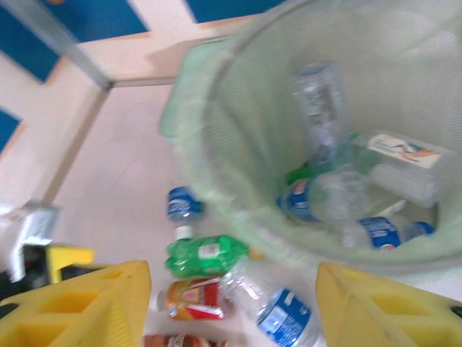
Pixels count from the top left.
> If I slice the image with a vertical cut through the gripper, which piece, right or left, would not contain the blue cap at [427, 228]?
Left.
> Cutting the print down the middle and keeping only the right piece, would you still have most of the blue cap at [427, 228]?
Yes.
